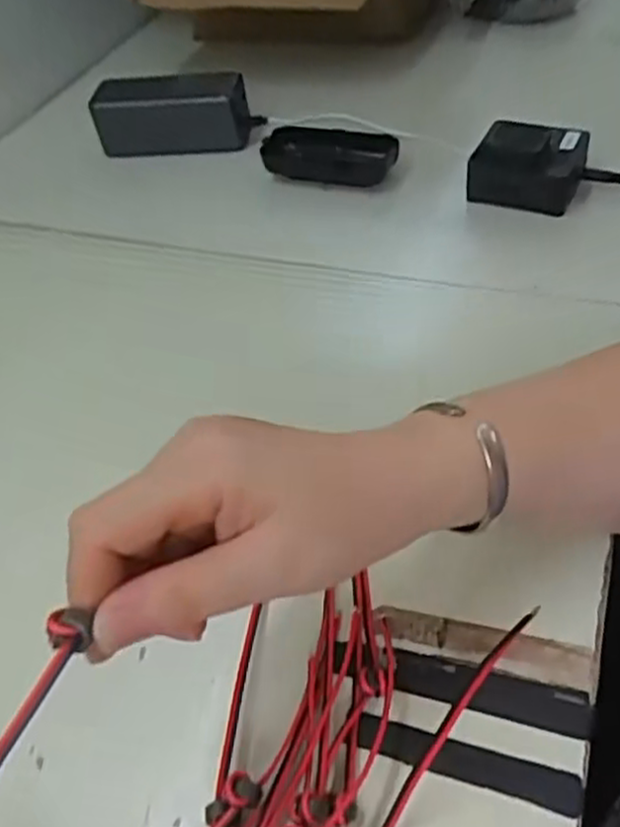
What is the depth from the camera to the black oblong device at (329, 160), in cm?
61.3
